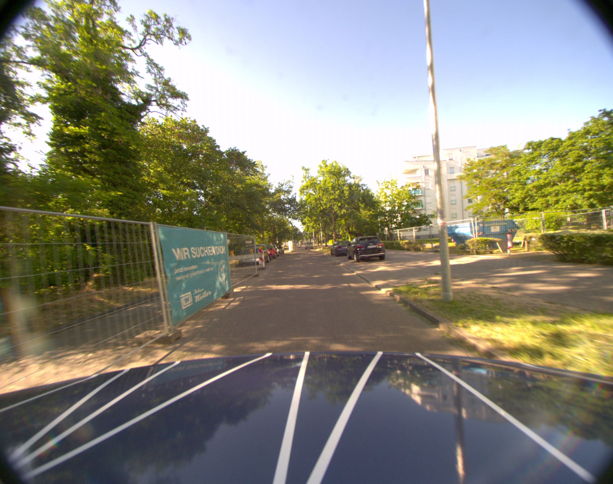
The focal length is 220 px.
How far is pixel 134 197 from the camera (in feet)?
29.4

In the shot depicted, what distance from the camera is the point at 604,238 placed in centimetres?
647

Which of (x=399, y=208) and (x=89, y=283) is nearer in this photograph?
(x=89, y=283)

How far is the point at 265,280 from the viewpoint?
32.0ft

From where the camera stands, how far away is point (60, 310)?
588 centimetres

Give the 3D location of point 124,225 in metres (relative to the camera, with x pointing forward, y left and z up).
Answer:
(9.08, 7.73, 0.80)

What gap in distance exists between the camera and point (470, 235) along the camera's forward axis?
13.1 metres

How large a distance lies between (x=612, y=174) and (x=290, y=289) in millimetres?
10089

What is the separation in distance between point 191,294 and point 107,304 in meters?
4.23

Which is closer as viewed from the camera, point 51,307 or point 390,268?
point 51,307

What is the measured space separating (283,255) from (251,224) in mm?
7884

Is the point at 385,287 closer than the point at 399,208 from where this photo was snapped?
Yes

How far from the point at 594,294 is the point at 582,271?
2.89 meters

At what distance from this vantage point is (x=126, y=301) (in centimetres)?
697

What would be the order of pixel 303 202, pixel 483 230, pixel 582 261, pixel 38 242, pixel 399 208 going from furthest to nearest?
pixel 303 202
pixel 399 208
pixel 483 230
pixel 582 261
pixel 38 242

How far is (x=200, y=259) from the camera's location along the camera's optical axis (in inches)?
199

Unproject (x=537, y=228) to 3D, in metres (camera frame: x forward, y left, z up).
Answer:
(12.46, -13.30, 0.94)

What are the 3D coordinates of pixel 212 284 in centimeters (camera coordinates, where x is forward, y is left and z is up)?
(530, 234, -99)

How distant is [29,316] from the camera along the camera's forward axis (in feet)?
17.8

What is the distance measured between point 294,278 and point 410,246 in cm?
1308

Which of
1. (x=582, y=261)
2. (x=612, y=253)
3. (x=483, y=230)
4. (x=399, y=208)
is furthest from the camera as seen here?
(x=399, y=208)

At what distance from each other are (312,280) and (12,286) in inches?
320

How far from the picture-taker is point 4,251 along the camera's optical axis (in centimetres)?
455
